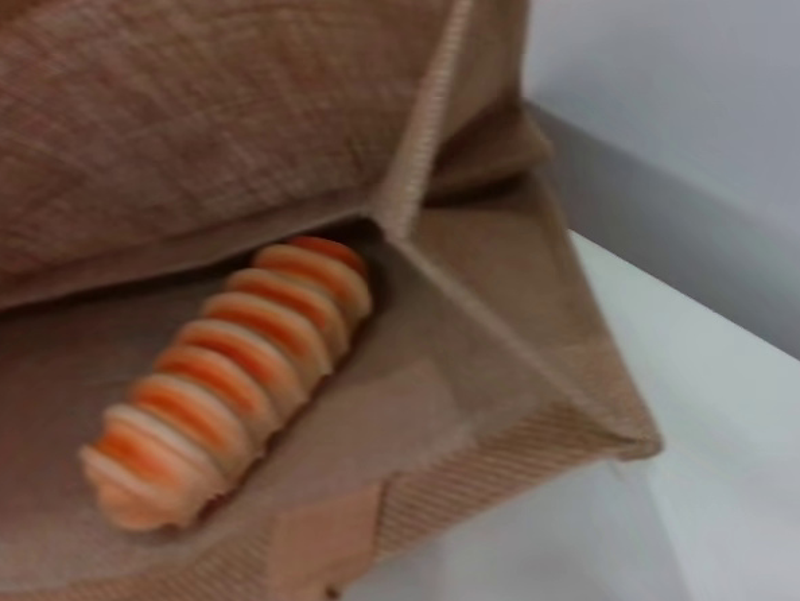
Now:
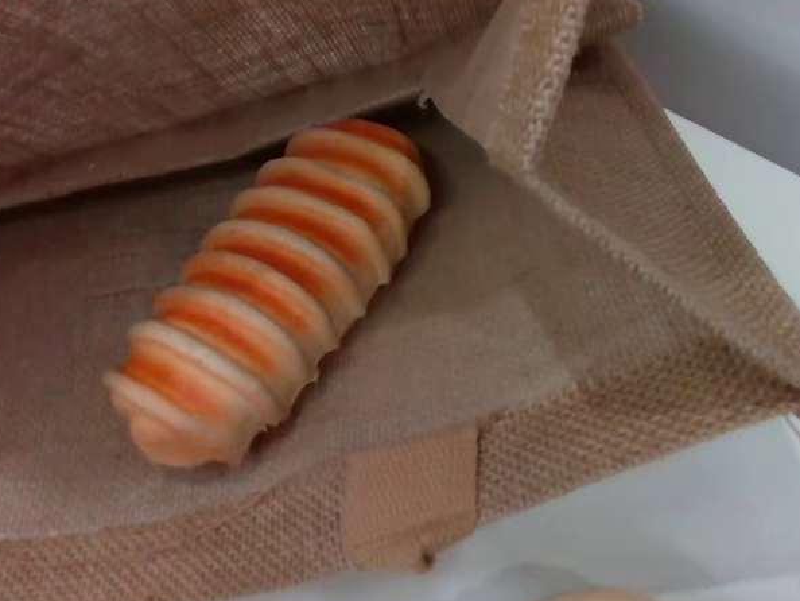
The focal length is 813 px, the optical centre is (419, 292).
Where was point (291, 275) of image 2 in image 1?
[242, 365]
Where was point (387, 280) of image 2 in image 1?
[330, 371]
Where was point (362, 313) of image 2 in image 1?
[305, 398]
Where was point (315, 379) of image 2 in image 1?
[262, 454]
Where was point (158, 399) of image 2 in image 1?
[121, 468]
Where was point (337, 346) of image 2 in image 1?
[281, 426]
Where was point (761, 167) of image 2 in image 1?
[655, 281]
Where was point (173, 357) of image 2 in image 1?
[136, 433]
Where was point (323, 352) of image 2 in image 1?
[269, 431]
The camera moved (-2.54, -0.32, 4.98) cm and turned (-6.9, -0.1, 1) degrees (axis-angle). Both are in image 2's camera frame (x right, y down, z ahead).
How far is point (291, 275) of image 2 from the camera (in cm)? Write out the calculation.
Same point in image 1: (242, 365)
Lens distortion: small
Corrected for the turn = (242, 365) rotated by (6.9, 0.1, -1) degrees = (245, 270)
Shift in x = 245 - 291 = -46 px
Pixels from centre = 245 - 419 = -174 px
Depth = (focal length * move right - pixels from centre * move ahead) / shift = (813 * (-2.54) - (-174) * 4.98) / (-46) = (-2065.02 - (-866.52)) / (-46) = -1198.5 / (-46) = 26.1 cm
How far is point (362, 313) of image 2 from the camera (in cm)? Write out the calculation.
Same point in image 1: (305, 398)
Lens distortion: small
Corrected for the turn = (305, 398) rotated by (6.9, 0.1, -1) degrees = (308, 301)
Shift in x = 308 - 362 = -54 px
Pixels from centre = 308 - 419 = -111 px
Depth = (focal length * move right - pixels from centre * move ahead) / shift = (813 * (-2.54) - (-111) * 4.98) / (-54) = (-2065.02 - (-552.78)) / (-54) = -1512.24 / (-54) = 28.0 cm
